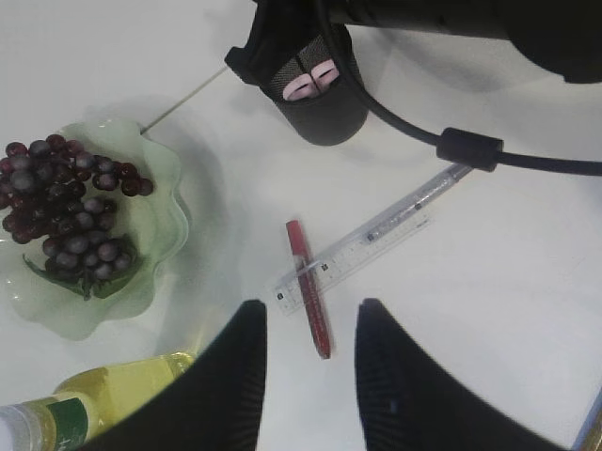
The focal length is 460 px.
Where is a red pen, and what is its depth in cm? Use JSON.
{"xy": [309, 287], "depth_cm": 42.7}
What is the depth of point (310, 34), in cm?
34.1
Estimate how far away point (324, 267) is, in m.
0.426
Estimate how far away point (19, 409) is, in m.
0.276
